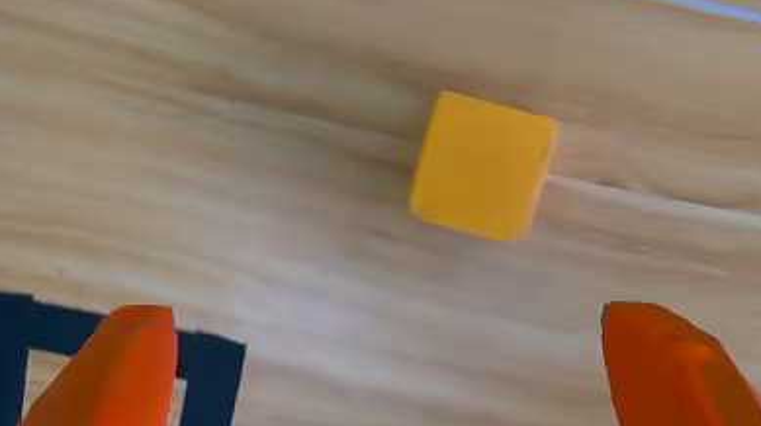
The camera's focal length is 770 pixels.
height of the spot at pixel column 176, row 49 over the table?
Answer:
around 0 mm
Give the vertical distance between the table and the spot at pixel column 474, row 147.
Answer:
around 40 mm
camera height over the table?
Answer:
around 278 mm
